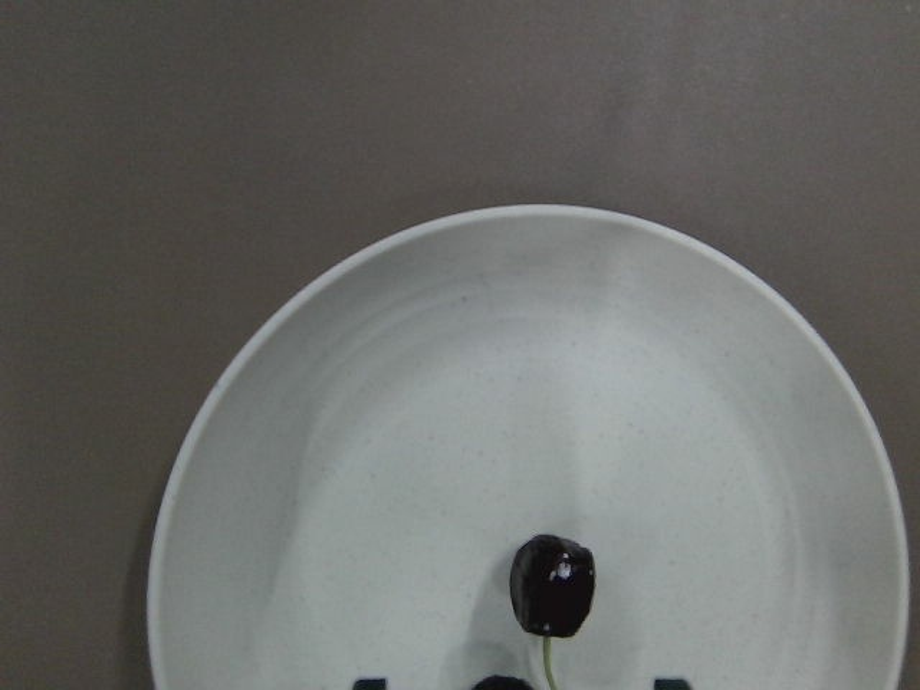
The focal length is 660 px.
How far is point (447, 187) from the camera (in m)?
0.202
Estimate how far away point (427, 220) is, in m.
0.200
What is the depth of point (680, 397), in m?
0.199
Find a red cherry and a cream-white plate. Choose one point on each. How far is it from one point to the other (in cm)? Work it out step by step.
Red cherry: at (554, 587), depth ≈ 17.3 cm
Cream-white plate: at (288, 431), depth ≈ 18.2 cm
Gap in the image plane ≈ 8.2 cm
Depth gap = 18.2 − 17.3 = 0.9 cm
Distance = √(gap in the image plane² + depth gap²) = √(8.2² + 0.9²) = 8.2 cm
